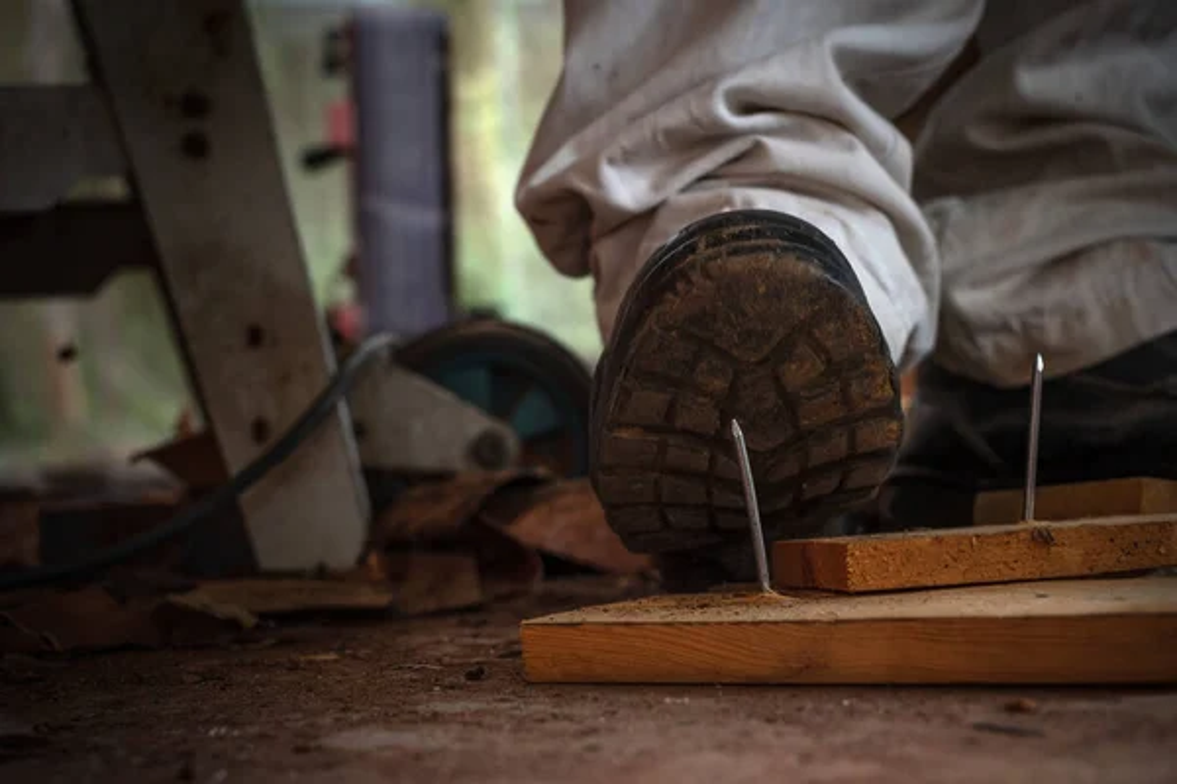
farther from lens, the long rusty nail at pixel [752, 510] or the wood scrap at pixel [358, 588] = the wood scrap
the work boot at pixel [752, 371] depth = 26 inches
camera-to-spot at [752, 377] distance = 26 inches
